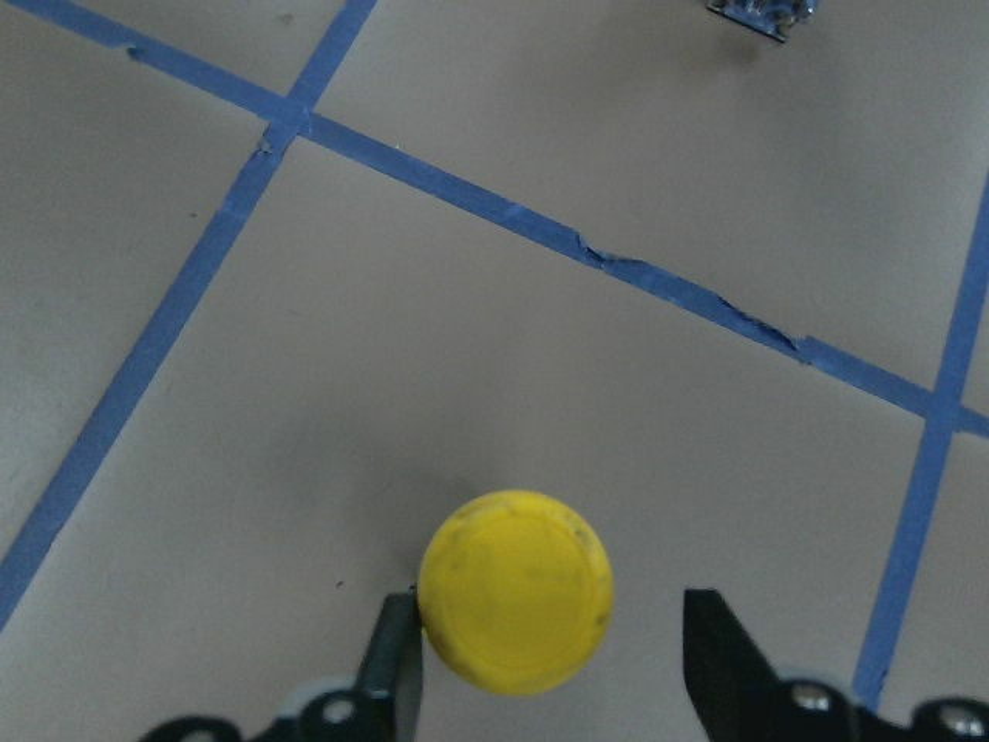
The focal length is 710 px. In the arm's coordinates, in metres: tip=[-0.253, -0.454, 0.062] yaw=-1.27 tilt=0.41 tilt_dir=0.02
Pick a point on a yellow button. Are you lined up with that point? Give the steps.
Yellow button: at (516, 588)
Spot straight below the gripper: (551, 634)
Error right in the image: about -0.011 m
Error up in the image: about 0.010 m
Image right, in the arm's axes = (cos(yaw), sin(yaw)) = (cos(-1.27), sin(-1.27)) = (0.296, -0.955)
Image up, in the arm's axes = (-sin(yaw), cos(yaw)) = (0.955, 0.296)
Move = error right * image right + error up * image up = -0.011 * (0.296, -0.955) + 0.010 * (0.955, 0.296) = (0.006, 0.013) m
New position = tip + move = (-0.253, -0.454) + (0.006, 0.013) = (-0.247, -0.441) m
Distance to move = sqrt(0.006^2 + 0.013^2) = 0.014 m
Lined up (within 0.02 m)? 0.014 < 0.02, so yes
